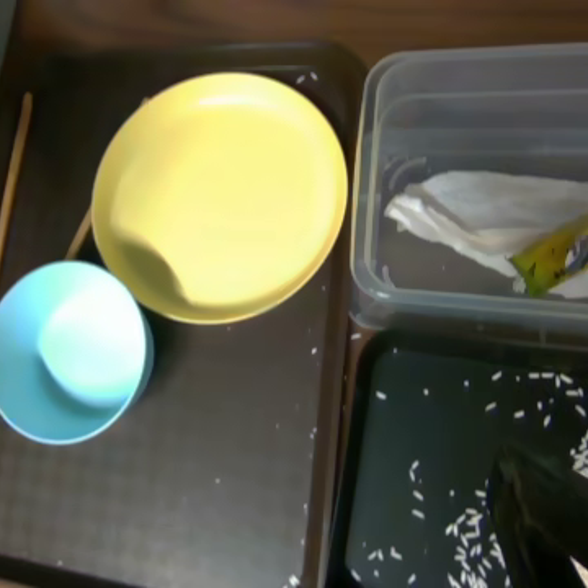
Operator: how far left or right do the fingers have to go to be in line with the wooden chopsticks at [5, 213]
In inches, please.
Robot: 7.0 in left
Operator: Give the up/down error between the gripper's forward axis and the black tray at [389, 539], measured in the wrist camera view. In inches, please.
Robot: 7.9 in down
Operator: Which way is the napkin at [471, 213], left or right of the gripper jaws?
Robot: Right
Operator: left shift needed to align gripper with the black tray at [389, 539]? (Y/N)
Robot: N
Operator: How much more must the gripper move forward for its fingers to be level with the black tray at [389, 539] in inches?
Robot: Approximately 6.3 in
